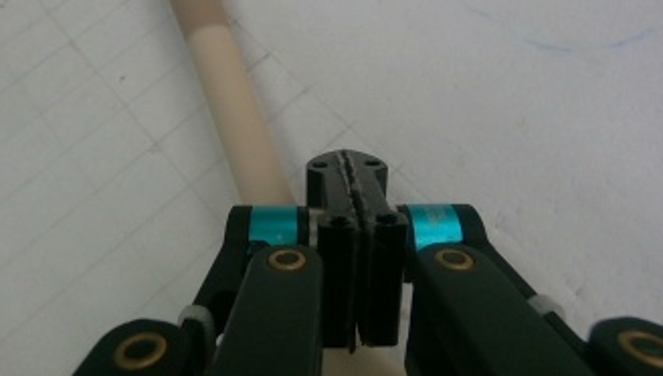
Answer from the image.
* **the point at column 259, row 29 z distance from camera:** 15.0 cm.
* **far object the point at column 490, row 277 vs the point at column 631, row 304:** The point at column 631, row 304.
* **closest to lens, the point at column 637, row 292 or the point at column 362, row 19:** The point at column 637, row 292.
* **depth to the handle at pixel column 223, row 83:** 13.5 cm.
* **estimated depth of the point at column 611, row 284:** 11.7 cm.
* **the point at column 186, row 98 distance to camera:** 14.2 cm.
